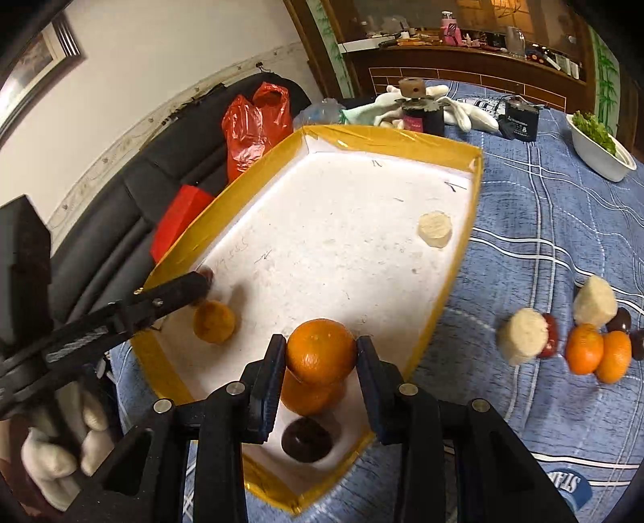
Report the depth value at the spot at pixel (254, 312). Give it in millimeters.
About 193 mm
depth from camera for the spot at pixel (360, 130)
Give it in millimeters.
About 250 mm
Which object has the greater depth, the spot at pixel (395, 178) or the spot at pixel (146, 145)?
The spot at pixel (146, 145)
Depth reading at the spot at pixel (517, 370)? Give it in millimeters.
About 108 mm
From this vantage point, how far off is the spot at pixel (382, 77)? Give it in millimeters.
About 901 mm
